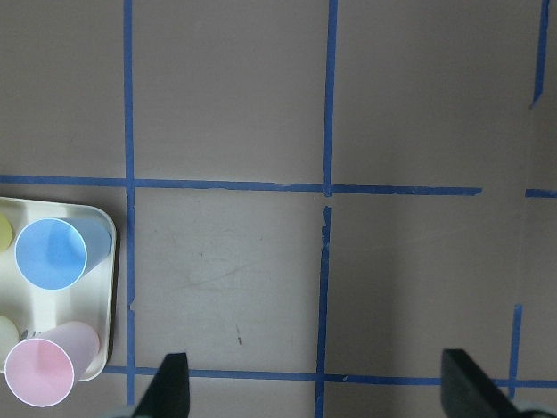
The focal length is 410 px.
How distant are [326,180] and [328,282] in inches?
4.92

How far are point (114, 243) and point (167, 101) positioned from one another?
183mm

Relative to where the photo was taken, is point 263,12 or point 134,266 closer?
point 263,12

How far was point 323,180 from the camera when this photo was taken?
0.497 meters

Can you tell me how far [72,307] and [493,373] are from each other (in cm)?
53.3

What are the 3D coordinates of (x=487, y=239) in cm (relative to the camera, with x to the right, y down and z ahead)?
(25.3, 3.7, 49.8)

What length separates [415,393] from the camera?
0.518 metres

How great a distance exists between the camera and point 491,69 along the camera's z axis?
18.92 inches

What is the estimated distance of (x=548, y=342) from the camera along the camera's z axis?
1.668ft

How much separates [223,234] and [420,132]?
266mm

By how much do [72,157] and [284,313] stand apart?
32.1cm

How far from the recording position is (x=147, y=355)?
0.523m

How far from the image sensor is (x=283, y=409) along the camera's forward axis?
1.720 feet

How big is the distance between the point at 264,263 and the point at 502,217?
293 mm

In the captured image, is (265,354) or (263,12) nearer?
(263,12)

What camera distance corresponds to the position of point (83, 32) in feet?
1.602

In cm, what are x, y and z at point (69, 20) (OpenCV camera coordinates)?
(-24.6, -22.1, 48.8)

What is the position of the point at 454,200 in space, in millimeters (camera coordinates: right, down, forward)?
(211, -10, 495)

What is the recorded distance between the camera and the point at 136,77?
19.35 inches

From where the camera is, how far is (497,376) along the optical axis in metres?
0.514

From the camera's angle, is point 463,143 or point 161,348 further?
point 161,348
